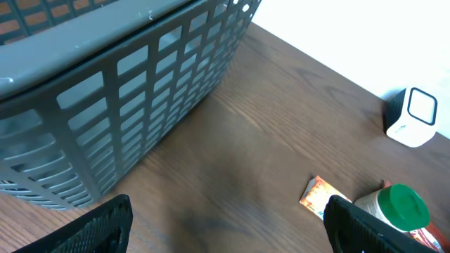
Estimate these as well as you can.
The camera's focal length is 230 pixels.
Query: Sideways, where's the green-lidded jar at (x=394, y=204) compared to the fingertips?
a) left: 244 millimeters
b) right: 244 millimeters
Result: b
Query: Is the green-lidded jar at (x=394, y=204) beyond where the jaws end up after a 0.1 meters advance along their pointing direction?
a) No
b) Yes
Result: b
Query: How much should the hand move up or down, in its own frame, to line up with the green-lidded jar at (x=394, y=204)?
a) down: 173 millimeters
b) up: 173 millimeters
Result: a
